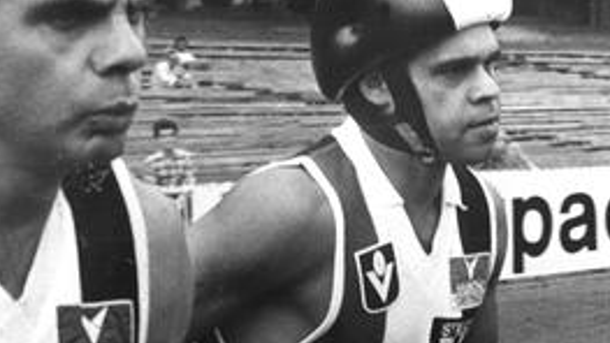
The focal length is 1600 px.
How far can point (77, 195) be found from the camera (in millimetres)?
2304

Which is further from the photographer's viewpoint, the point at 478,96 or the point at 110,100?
the point at 478,96

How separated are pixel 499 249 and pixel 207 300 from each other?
78 cm

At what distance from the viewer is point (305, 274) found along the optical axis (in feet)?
10.9

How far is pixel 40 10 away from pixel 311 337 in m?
1.36

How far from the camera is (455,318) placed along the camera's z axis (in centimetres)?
350

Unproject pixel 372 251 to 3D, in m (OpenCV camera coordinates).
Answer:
(0.14, 0.17, 3.35)

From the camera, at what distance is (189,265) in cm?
240

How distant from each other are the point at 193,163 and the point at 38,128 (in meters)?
19.3

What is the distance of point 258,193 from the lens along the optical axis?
3326mm

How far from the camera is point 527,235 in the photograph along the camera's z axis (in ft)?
50.4

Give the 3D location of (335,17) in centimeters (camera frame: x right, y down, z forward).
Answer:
(7, -36, 373)

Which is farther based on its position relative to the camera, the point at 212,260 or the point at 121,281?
the point at 212,260

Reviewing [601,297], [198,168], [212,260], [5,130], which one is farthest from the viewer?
[198,168]

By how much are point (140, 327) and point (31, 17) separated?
1.51ft

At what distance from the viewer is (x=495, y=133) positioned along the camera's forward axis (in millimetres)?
3554

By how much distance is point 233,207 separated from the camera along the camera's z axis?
3.34 metres

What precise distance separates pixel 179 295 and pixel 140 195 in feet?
0.52

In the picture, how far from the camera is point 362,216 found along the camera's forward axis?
338 centimetres

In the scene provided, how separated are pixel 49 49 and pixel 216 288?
1181mm

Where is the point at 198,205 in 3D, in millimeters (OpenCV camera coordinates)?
(-914, 290, 13817)

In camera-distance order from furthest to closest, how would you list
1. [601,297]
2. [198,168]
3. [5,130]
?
[198,168] → [601,297] → [5,130]
